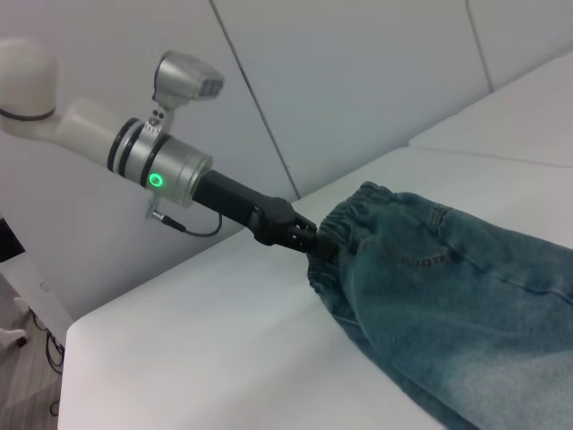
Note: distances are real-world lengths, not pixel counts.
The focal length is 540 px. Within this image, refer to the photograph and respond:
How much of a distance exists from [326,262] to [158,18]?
1.378ft

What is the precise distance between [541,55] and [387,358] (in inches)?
30.42

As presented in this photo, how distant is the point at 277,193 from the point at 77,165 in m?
0.295

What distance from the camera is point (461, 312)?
0.429m

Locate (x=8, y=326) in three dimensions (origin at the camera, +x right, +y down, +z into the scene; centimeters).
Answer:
(-174.3, 67.7, 336.5)

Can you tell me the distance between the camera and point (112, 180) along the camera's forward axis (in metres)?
0.770

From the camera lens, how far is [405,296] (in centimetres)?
47.4

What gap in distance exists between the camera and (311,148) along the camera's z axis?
856mm

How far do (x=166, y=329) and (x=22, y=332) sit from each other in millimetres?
3001

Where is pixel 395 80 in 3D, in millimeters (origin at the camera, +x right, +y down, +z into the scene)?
(166, -220, 879)

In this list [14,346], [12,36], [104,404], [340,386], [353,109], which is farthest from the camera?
[14,346]

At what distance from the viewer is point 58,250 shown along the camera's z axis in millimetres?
776

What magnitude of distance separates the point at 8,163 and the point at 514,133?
2.203 feet

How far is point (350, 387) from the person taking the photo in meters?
0.407

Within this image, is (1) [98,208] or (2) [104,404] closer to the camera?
(2) [104,404]

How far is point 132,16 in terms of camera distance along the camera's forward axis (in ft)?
2.367

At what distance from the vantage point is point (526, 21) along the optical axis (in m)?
0.938

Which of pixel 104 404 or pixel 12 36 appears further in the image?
pixel 12 36

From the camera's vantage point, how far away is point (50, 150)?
0.732 m

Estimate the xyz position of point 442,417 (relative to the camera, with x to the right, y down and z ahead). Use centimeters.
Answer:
(9.5, 12.7, 34.5)

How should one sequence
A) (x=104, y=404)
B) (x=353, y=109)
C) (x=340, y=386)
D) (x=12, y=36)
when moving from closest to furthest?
(x=340, y=386) < (x=104, y=404) < (x=12, y=36) < (x=353, y=109)

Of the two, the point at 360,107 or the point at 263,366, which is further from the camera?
the point at 360,107

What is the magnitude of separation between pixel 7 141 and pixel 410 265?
0.542 m
